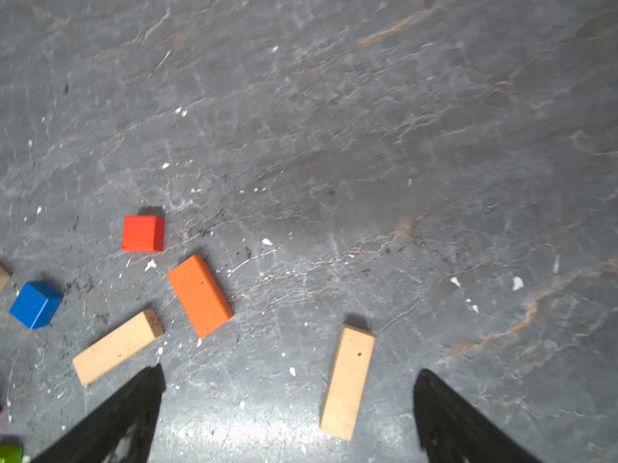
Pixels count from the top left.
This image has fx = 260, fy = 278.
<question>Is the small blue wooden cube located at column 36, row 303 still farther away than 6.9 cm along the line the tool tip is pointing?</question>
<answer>yes</answer>
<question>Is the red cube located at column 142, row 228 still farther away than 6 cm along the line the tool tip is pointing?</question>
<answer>yes</answer>
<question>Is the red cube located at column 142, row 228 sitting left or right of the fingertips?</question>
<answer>left</answer>
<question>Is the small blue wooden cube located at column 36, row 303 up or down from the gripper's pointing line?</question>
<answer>down</answer>
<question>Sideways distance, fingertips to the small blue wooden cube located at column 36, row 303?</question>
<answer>left: 22.3 cm</answer>
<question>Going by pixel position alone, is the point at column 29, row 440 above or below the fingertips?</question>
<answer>below</answer>
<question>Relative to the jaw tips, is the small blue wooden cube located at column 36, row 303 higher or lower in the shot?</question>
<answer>higher</answer>
